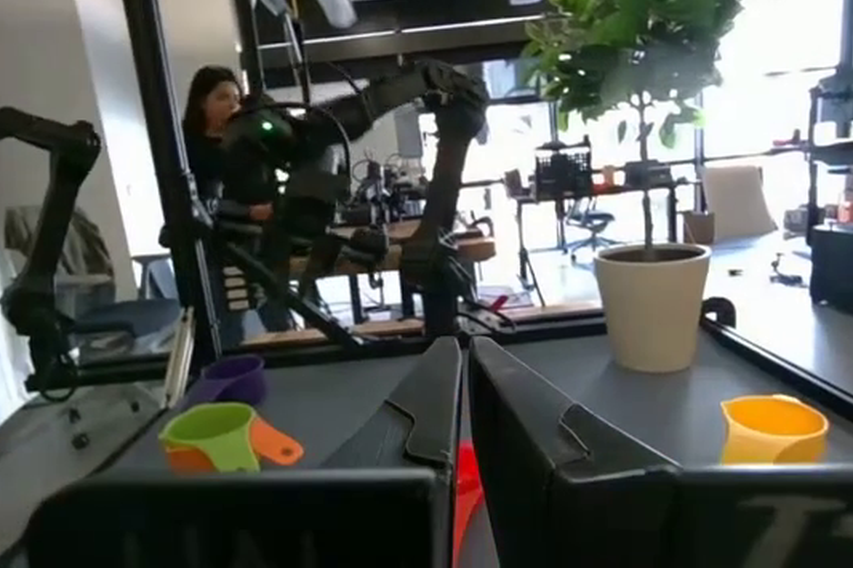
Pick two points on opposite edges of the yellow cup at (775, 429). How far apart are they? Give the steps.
Real size ≈ 7.4 cm
Opposite edges: (727, 429), (826, 429)
Size in the image = 826 − 727 = 99 px
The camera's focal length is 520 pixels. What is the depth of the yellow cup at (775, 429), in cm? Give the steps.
Depth = focal length × real size / size in the image = 520 × 7.4 / 99 = 38.9 cm
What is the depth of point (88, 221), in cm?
321.0
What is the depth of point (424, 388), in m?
0.080
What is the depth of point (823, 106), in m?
3.561
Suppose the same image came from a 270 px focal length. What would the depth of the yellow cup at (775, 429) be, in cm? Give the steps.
Depth = focal length × real size / size in the image = 270 × 7.4 / 99 = 20.2 cm
